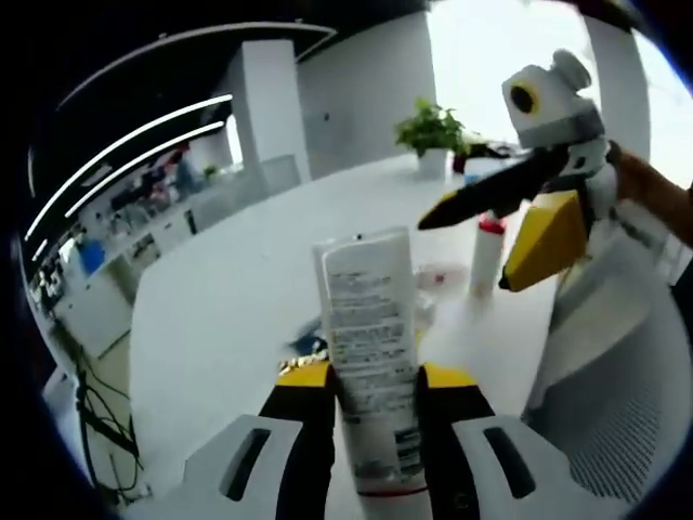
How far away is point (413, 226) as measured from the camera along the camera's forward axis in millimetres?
555

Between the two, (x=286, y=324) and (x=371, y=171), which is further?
(x=371, y=171)

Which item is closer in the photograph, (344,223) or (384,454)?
(384,454)

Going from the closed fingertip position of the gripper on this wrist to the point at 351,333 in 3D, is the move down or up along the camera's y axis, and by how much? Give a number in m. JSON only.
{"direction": "up", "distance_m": 0.020}

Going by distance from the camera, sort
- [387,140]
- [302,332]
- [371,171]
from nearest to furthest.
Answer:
[302,332]
[371,171]
[387,140]

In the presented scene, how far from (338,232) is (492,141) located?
141.4cm

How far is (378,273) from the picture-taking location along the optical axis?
10.3cm

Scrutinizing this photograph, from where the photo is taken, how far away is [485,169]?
640mm

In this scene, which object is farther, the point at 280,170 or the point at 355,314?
the point at 280,170

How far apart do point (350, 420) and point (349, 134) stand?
3197mm

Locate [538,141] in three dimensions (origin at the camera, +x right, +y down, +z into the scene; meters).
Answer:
(0.132, -0.097, 0.122)

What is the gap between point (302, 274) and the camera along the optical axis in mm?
444

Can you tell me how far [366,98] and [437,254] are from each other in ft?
8.95

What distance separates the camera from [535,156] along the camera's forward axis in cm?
12.6

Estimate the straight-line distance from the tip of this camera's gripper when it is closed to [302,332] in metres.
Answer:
0.22

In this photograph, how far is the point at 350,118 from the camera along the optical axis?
2.54m

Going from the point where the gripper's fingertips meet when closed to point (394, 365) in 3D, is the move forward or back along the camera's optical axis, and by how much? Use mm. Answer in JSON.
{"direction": "back", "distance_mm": 23}

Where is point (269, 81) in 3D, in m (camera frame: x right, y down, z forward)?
(-1.140, -2.120, 1.811)

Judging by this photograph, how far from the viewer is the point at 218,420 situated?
0.20 m

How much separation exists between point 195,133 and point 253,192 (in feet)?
15.68

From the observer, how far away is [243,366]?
272 mm

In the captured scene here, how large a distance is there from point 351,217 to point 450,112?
76.0cm

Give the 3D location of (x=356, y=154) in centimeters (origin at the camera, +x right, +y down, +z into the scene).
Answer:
(-15.5, -149.9, 281.5)

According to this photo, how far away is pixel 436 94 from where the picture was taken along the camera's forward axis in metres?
1.79

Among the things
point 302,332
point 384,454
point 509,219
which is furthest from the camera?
point 509,219

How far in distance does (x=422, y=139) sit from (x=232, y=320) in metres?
0.98

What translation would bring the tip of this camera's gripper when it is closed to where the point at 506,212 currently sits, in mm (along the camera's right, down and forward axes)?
(119, -96, 41)
